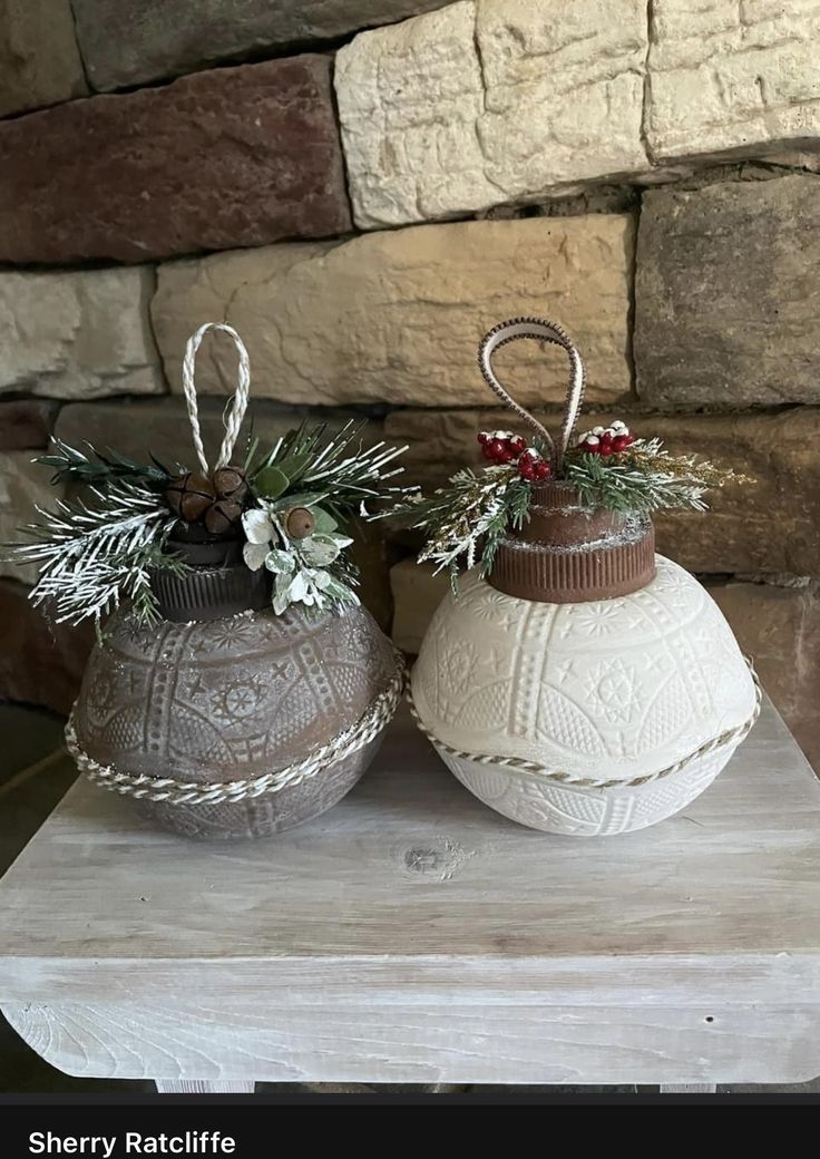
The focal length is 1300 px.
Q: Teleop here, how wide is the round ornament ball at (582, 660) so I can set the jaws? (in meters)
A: Around 0.135 meters across.
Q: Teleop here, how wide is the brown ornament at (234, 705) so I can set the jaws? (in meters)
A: Around 0.133 meters across.
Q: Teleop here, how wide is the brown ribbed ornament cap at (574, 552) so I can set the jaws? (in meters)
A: Around 0.067 meters across.
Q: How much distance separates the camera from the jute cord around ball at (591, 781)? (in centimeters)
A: Estimated at 52.7 centimeters.
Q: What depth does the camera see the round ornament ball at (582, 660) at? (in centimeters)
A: Around 52.9 centimeters.
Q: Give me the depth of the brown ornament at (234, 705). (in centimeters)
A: About 53.9 centimeters.
